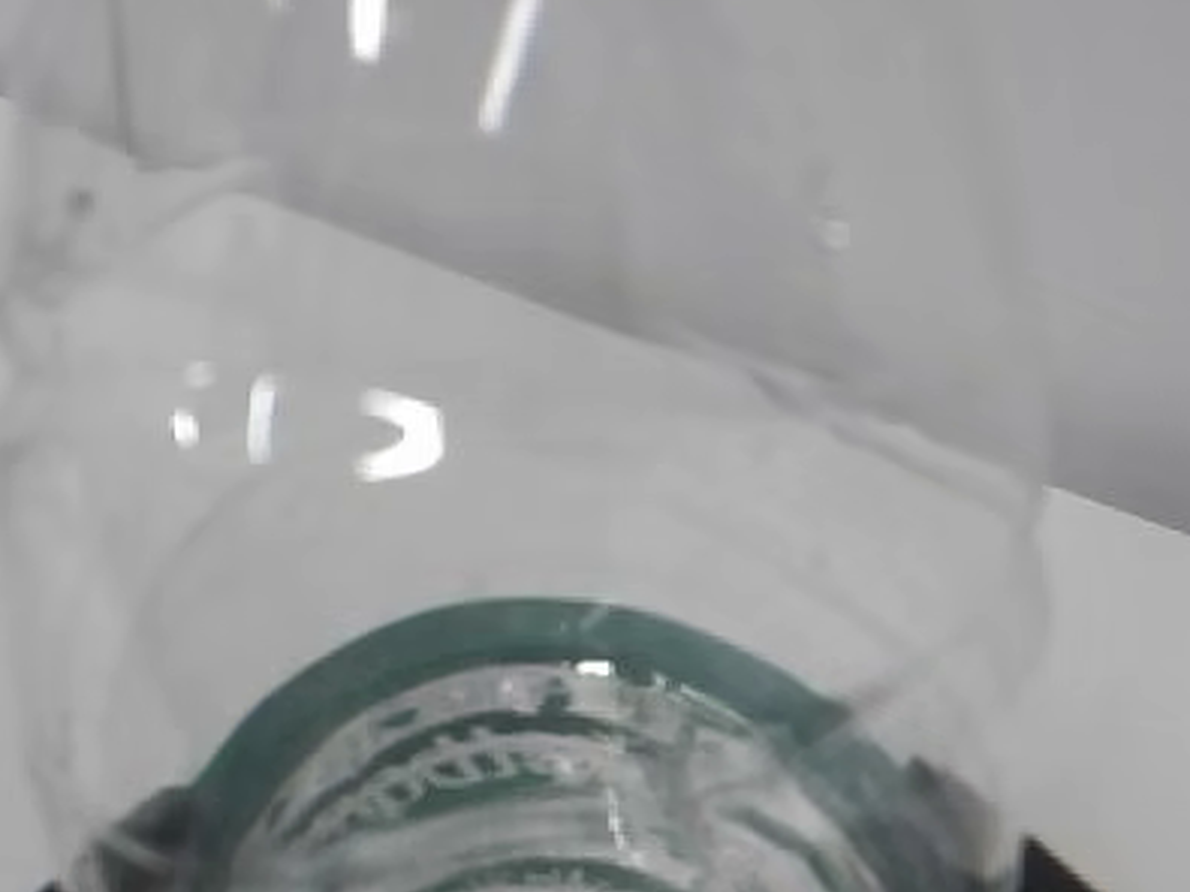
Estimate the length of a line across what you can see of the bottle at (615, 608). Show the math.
Real size ≈ 20.2 cm
Endpoints: (10, 608), (1037, 608)
Apparent size = 1037 - 10 = 1027 px
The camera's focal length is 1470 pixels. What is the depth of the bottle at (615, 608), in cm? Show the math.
Depth = focal length × real size / apparent size = 1470 × 20.2 / 1027 = 28.9 cm
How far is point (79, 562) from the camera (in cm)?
30.5
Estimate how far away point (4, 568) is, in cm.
30.1
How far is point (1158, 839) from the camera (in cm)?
24.7
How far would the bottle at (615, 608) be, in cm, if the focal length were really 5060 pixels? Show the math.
Depth = focal length × real size / apparent size = 5060 × 20.2 / 1027 = 99.5 cm
